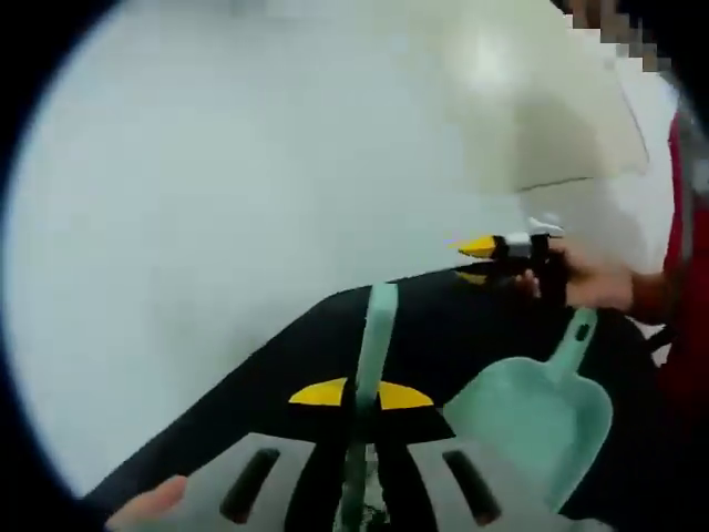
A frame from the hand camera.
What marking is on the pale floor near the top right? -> A thin dark line
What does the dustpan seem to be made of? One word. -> Plastic
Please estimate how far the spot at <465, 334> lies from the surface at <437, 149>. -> 45.4 cm.
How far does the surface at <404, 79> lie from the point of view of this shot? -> 46.6 cm.
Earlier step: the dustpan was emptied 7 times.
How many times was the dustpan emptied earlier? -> 7 times
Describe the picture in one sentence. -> A wrist or hand-held camera view shows a gripper with yellow-tipped jaws around a pale green handle, next to a pale green dustpan on a black surface, with a person's hand holding another yellow-tipped device at the right.
